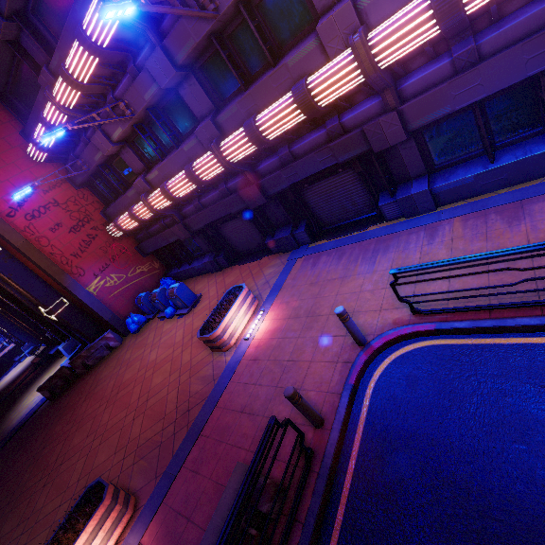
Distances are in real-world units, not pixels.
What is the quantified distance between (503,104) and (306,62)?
15.7 ft

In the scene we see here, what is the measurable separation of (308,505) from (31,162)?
17811 millimetres

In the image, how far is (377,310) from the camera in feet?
22.7

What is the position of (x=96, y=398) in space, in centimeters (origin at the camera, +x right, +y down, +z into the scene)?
(-702, 506, 1243)

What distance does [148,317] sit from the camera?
16.1 meters

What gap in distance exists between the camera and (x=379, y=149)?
795 cm

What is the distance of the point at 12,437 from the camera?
48.5ft

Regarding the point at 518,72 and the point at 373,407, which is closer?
the point at 373,407

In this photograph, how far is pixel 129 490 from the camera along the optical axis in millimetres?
7366

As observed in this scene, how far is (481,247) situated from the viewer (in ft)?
21.3

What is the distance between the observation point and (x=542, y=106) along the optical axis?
6429 millimetres

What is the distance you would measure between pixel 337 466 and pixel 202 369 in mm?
5448

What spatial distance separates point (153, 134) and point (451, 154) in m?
10.5

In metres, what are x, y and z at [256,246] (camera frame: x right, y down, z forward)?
(-0.69, -1.20, 13.90)

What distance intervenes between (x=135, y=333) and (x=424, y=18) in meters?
16.0

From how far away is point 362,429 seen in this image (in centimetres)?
530

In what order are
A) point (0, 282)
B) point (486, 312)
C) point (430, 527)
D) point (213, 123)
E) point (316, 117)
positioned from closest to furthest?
point (430, 527)
point (486, 312)
point (316, 117)
point (213, 123)
point (0, 282)

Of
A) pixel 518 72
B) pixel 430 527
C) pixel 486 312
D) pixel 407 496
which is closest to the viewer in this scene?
pixel 430 527

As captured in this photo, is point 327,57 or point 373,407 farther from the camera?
point 327,57

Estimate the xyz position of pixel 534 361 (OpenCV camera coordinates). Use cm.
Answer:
(397, 135, 449)

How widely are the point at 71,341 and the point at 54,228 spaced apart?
7708 mm

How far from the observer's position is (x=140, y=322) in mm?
15617

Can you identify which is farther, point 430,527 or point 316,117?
point 316,117
